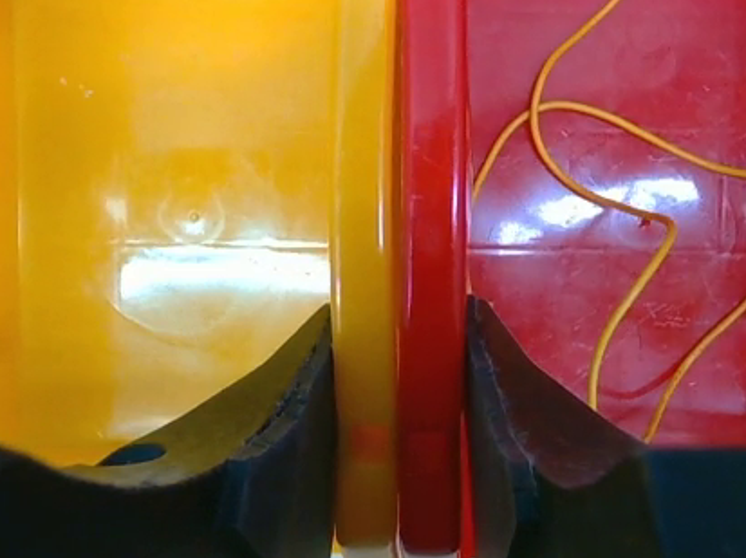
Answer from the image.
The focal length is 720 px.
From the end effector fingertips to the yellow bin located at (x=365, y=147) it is 4.7 centimeters.
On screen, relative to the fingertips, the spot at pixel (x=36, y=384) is lower.
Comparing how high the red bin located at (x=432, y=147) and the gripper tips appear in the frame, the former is higher.
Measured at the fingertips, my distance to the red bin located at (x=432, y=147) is 4.6 centimeters.
